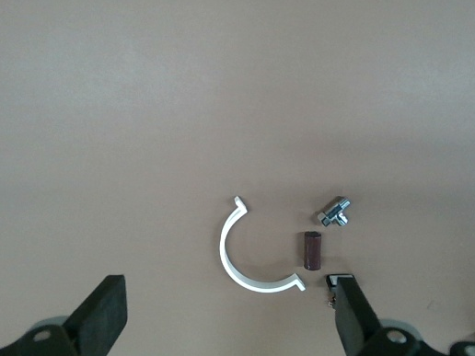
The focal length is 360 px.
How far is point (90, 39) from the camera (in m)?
0.566
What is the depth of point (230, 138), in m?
0.597
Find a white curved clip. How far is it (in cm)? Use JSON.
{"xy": [257, 286], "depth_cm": 61.9}
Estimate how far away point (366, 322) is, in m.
0.116
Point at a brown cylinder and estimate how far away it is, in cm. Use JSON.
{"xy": [312, 238], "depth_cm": 60.2}
